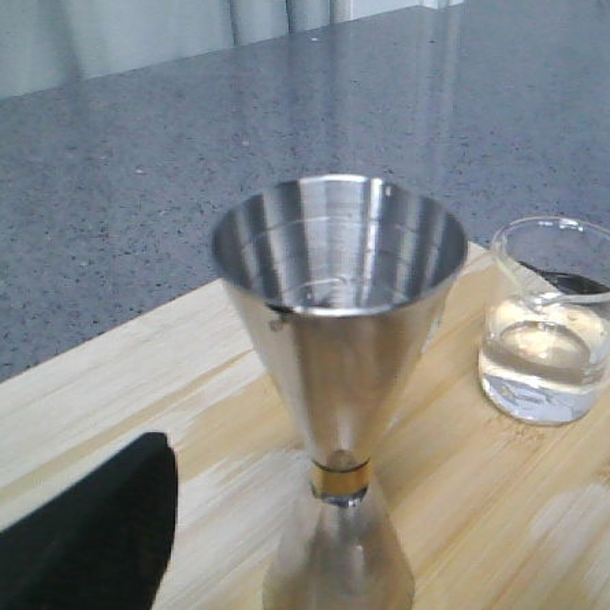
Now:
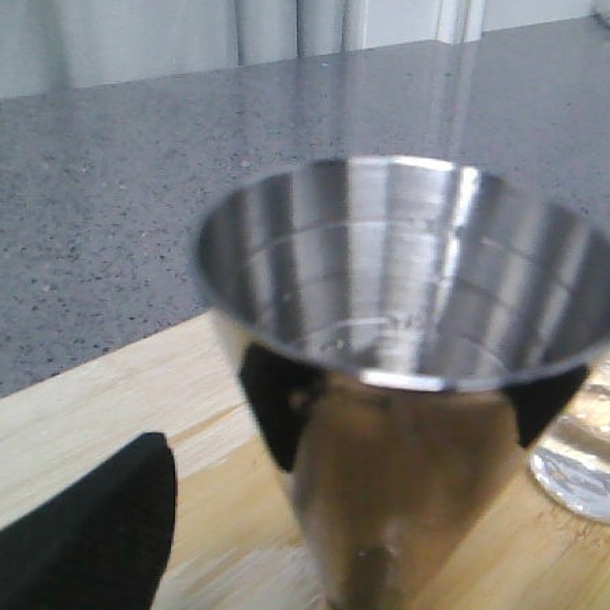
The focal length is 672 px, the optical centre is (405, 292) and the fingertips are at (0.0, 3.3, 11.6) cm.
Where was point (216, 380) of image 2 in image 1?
[232, 331]
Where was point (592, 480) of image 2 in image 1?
[532, 394]
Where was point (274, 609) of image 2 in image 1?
[285, 491]
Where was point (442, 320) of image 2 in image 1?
[372, 276]
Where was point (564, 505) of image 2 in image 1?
[508, 413]
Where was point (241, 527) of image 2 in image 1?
[258, 438]
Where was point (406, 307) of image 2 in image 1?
[348, 270]
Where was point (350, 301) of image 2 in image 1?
[311, 269]
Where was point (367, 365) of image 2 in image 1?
[319, 307]
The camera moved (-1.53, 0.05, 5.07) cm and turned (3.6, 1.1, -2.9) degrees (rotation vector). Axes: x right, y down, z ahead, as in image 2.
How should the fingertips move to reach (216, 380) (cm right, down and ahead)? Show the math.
In image 1: (232, 331)
Lens distortion: small
With the camera's turn undone = (232, 331) rotated by (-3.6, -1.1, 2.9) degrees = (214, 365)
Parallax in y = 365 − 380 = -15 px
Pixels from centre = 365 − 292 = 73 px
Depth = (focal length × move down − pixels from centre × move ahead) ÷ parallax = (672 × 0.05 − 73 × 5.07) ÷ (-15) = (33.6 − 370.11) ÷ (-15) = -336.51 ÷ (-15) = 22.4 cm
Right of the camera = (x − centre x) × depth ÷ focal length = (216 − 405) × 22.4 ÷ 672 = -6.3 cm
Down from the camera = (y − centre y) × depth ÷ focal length = (380 − 292) × 22.4 ÷ 672 = 2.9 cm
From the fingertips = (right, down, depth) − fingertips = (-6.3, 2.9, 22.4) − (0.0, 3.3, 11.6) = (-6.3, -0.4, 10.8) cm
Would closing now pinch that exact spot? no
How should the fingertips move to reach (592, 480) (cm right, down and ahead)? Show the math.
In image 1: (532, 394)
Lens distortion: small
With the camera's turn undone = (532, 394) rotated by (-3.6, -1.1, 2.9) degrees = (514, 443)
Parallax in x = 514 − 592 = -78 px
Pixels from centre = 514 − 405 = 109 px
Depth = (focal length × move right − pixels from centre × move ahead) ÷ parallax = (672 × (-1.53) − 109 × 5.07) ÷ (-78) = (-1028.16 − 552.63) ÷ (-78) = -1580.79 ÷ (-78) = 20.3 cm
Right of the camera = (x − centre x) × depth ÷ focal length = (592 − 405) × 20.3 ÷ 672 = 5.6 cm
Down from the camera = (y − centre y) × depth ÷ focal length = (480 − 292) × 20.3 ÷ 672 = 5.7 cm
From the fingertips = (right, down, depth) − fingertips = (5.6, 5.7, 20.3) − (0.0, 3.3, 11.6) = (5.6, 2.4, 8.7) cm
Would closing now pinch that exact spot? no
